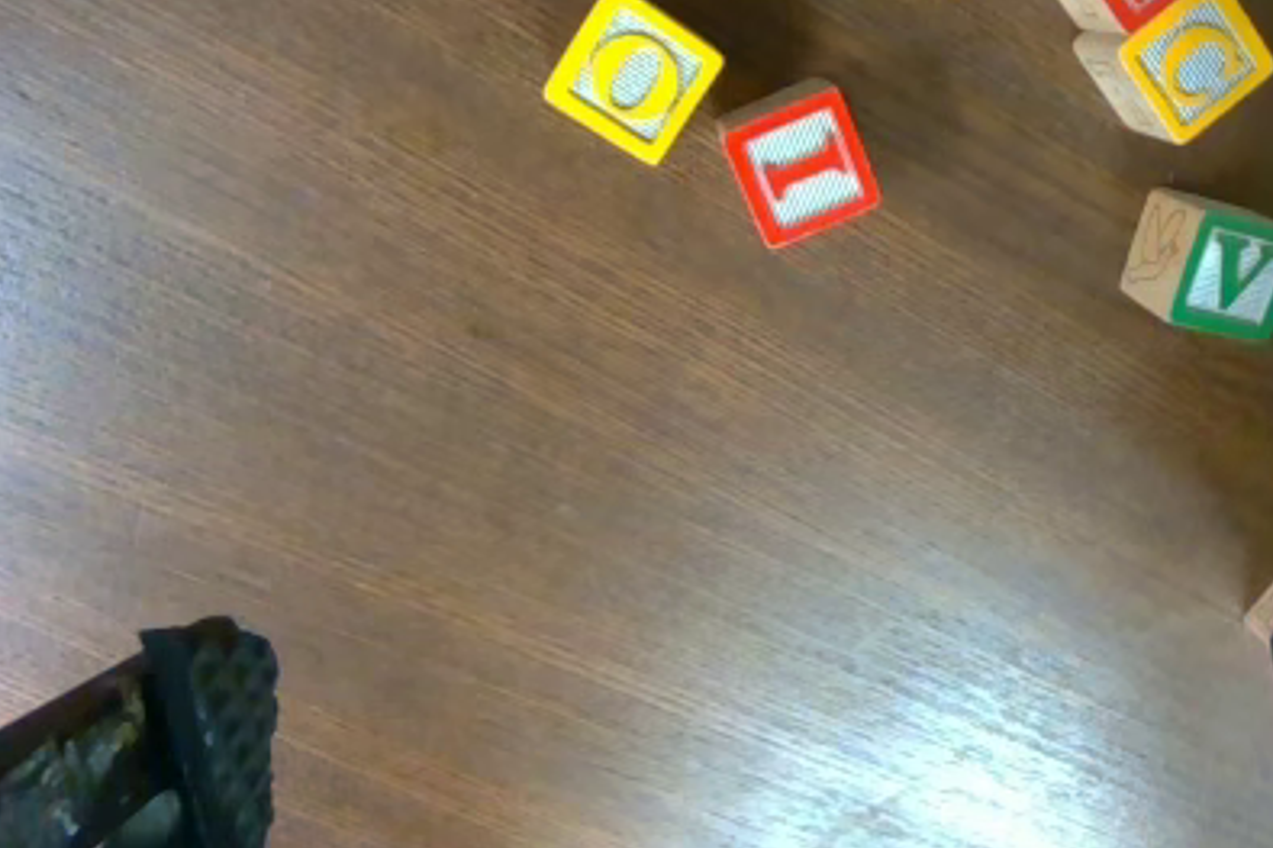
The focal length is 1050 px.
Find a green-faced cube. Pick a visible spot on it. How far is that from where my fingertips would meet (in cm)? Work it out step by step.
Where the fingertips would meet: at (778, 672), depth ≈ 9.5 cm
Green-faced cube: at (1213, 266), depth ≈ 26.3 cm
Forward = object depth − fingertip depth = 26.3 − 9.5 = 16.8 cm
Right of the fingertips ≈ 10.8 cm
Down from the fingertips ≈ -4.3 cm
Distance = √(forward² + right² + down²) = √(16.8² + 10.8² + (-4.3)²) = 20.4 cm
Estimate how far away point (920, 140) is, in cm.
27.7
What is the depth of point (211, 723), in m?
0.080
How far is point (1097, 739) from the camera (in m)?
0.340
